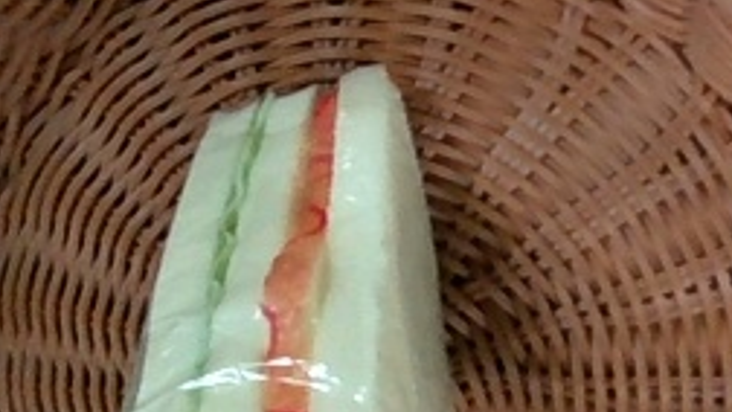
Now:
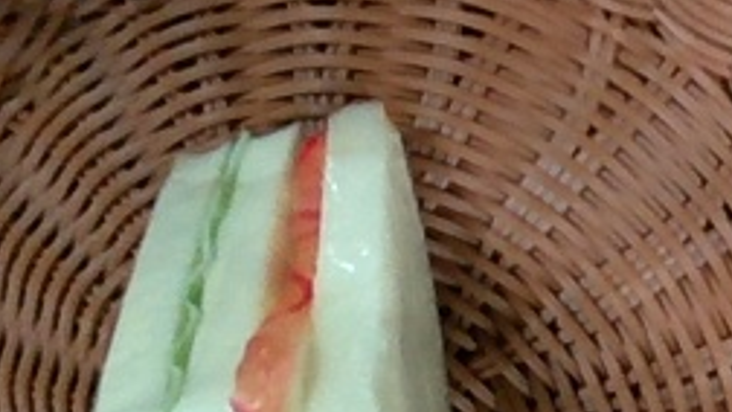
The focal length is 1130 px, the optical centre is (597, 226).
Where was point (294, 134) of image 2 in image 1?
[312, 94]
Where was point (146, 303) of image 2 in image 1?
[189, 232]
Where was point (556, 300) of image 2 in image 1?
[536, 233]
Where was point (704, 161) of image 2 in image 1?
[660, 114]
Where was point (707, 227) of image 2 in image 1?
[663, 170]
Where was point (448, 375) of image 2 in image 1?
[444, 296]
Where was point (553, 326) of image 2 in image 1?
[533, 255]
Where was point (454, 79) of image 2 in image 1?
[448, 46]
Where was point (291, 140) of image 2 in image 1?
[310, 98]
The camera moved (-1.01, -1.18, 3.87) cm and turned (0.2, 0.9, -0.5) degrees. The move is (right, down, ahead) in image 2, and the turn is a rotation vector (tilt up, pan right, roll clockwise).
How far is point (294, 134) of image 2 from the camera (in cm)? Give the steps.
Match in image 1: (312, 94)
Lens distortion: small
Corrected for the turn = (312, 94) rotated by (-0.2, -0.9, 0.5) degrees = (294, 95)
Parallax in y = 95 - 134 = -39 px
Pixels from centre = 95 - 226 = -131 px
Depth = (focal length × move down - pixels from centre × move ahead) / parallax = (1130 × (-1.18) - (-131) × 3.87) / (-39) = (-1333.4 - (-506.97)) / (-39) = -826.43 / (-39) = 21.2 cm
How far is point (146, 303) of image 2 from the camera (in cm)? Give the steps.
Match in image 1: (189, 232)
Lens distortion: small
Corrected for the turn = (189, 232) rotated by (-0.2, -0.9, 0.5) degrees = (169, 232)
Parallax in y = 232 - 303 = -71 px
Pixels from centre = 232 - 226 = 6 px
Depth = (focal length × move down - pixels from centre × move ahead) / parallax = (1130 × (-1.18) - 6 × 3.87) / (-71) = (-1333.4 - 23.22) / (-71) = -1356.62 / (-71) = 19.1 cm
